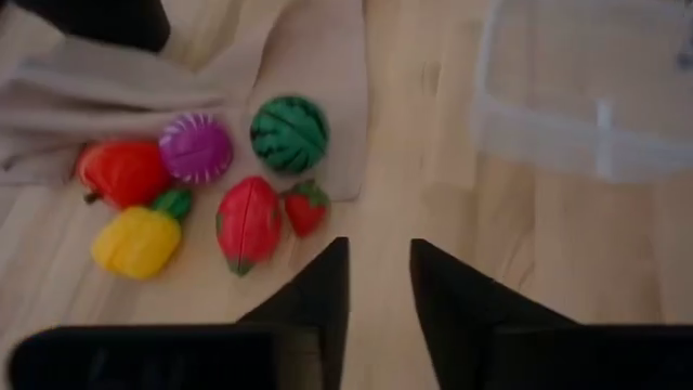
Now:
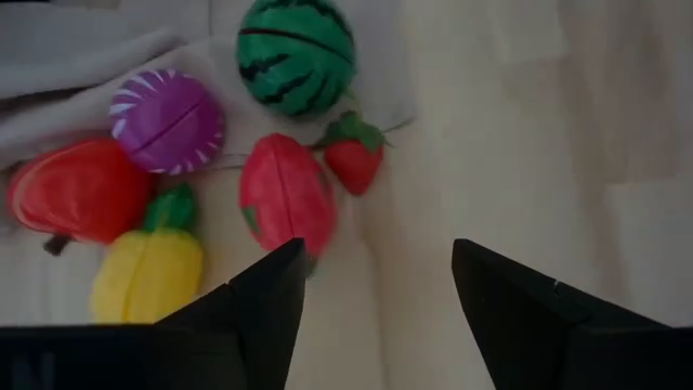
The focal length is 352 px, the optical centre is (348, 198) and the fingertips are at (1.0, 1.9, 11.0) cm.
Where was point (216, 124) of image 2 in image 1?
[224, 158]
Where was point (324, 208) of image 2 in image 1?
[268, 233]
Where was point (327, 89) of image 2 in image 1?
[298, 159]
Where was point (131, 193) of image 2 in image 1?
[153, 183]
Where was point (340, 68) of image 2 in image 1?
[310, 149]
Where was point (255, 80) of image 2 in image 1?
[255, 139]
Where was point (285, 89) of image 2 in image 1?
[271, 150]
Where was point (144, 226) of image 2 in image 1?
[151, 206]
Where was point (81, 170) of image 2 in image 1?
[129, 158]
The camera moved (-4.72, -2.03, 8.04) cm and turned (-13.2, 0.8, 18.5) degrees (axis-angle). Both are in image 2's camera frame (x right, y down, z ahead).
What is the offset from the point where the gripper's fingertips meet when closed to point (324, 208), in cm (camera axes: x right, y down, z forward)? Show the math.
Match in image 1: (268, 233)
Lens distortion: small
Without the rotation = (268, 233) rotated by (13.2, -0.8, -18.5) degrees = (265, 177)
Disparity in x = 265 - 324 = -59 px
Pixels from centre = 265 - 348 = -83 px
Depth = (focal length * move right - pixels from centre * move ahead) / disparity = (352 * (-4.72) - (-83) * 8.04) / (-59) = (-1661.44 - (-667.32)) / (-59) = -994.12 / (-59) = 16.8 cm
Right of the camera = (x - centre x) * depth / focal length = (324 - 348) * 16.8 / 352 = -1.1 cm
Down from the camera = (y - centre y) * depth / focal length = (208 - 198) * 16.8 / 352 = 0.5 cm
Offset = (right, down, depth) - fingertips = (-1.1, 0.5, 16.8) - (1.0, 1.9, 11.0) = (-2.1, -1.4, 5.8) cm
Between the fingers? no
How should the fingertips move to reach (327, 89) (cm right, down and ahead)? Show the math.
Match in image 1: (298, 159)
Lens distortion: small
Without the rotation = (298, 159) rotated by (13.2, -0.8, -18.5) degrees = (267, 95)
Disparity in x = 267 - 327 = -60 px
Pixels from centre = 267 - 348 = -81 px
Depth = (focal length * move right - pixels from centre * move ahead) / disparity = (352 * (-4.72) - (-81) * 8.04) / (-60) = (-1661.44 - (-651.24)) / (-60) = -1010.2 / (-60) = 16.8 cm
Right of the camera = (x - centre x) * depth / focal length = (327 - 348) * 16.8 / 352 = -1.0 cm
Down from the camera = (y - centre y) * depth / focal length = (89 - 198) * 16.8 / 352 = -5.2 cm
Offset = (right, down, depth) - fingertips = (-1.0, -5.2, 16.8) - (1.0, 1.9, 11.0) = (-2.0, -7.1, 5.8) cm
Between the fingers? no
